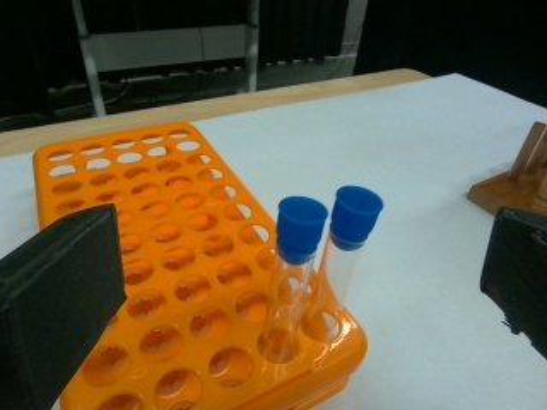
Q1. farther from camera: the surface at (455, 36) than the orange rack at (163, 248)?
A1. Yes.

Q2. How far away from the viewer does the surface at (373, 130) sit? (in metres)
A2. About 0.445 m.

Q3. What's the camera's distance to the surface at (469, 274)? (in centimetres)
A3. About 27.3 cm.

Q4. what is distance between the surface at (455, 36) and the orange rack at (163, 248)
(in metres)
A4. About 1.230 m.

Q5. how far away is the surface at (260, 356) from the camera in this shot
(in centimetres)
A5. About 15.7 cm.

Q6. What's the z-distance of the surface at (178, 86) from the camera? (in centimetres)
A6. About 211.0 cm.

